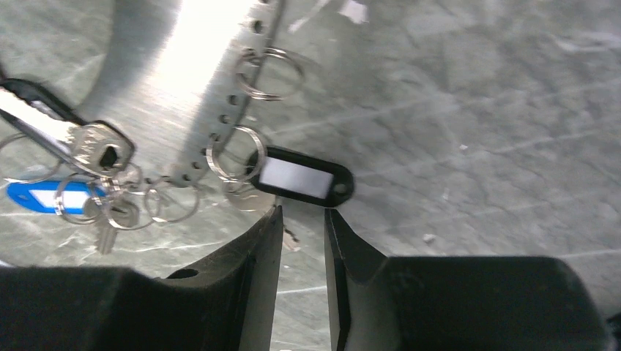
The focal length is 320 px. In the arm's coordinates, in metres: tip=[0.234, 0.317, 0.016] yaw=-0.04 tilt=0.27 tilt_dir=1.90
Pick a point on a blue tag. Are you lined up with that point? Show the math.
Blue tag: at (31, 195)
Going straight down, the gripper lands at: (305, 207)
Error right in the image ≈ -0.136 m
Error up in the image ≈ 0.002 m
Image right, in the arm's axes = (cos(yaw), sin(yaw)) = (cos(-0.04), sin(-0.04)) = (0.999, -0.040)
Image up, in the arm's axes = (-sin(yaw), cos(yaw)) = (0.040, 0.999)
Move = error right · image right + error up · image up = -0.136 · (0.999, -0.040) + 0.002 · (0.040, 0.999) = (-0.136, 0.007) m
Goal = tip + move = (0.234, 0.317) + (-0.136, 0.007) = (0.098, 0.324) m
Length of the move = √((-0.136)² + 0.007²) = 0.136 m
Lined up (within 0.02 m)? 0.136 ≥ 0.02, so no
